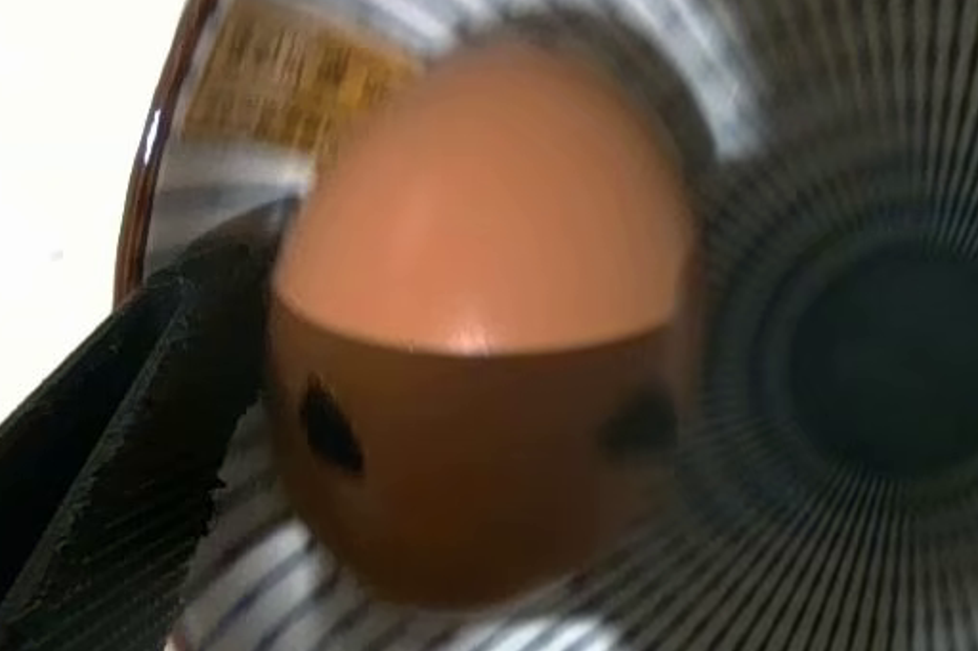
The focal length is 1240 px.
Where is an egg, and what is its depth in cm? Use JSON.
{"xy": [482, 336], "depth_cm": 11.0}
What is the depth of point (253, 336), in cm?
12.2
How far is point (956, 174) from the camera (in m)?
0.151
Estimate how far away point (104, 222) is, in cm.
14.7
